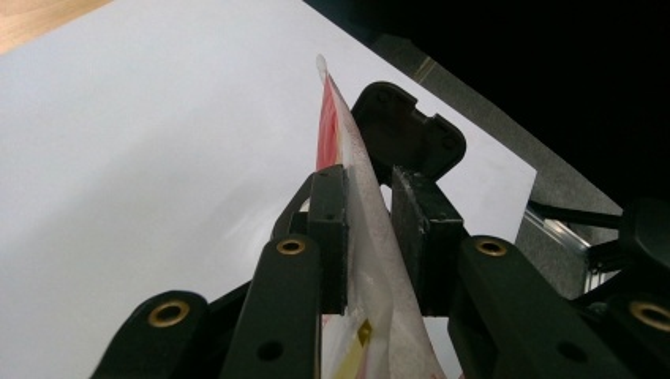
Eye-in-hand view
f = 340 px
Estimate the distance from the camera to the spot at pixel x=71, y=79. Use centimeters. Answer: Roughly 30.9 cm.
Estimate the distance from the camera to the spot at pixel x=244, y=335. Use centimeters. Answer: Roughly 5.3 cm.
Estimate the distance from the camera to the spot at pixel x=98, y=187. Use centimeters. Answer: Roughly 27.9 cm.
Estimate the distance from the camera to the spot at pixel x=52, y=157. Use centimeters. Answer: Roughly 27.8 cm.
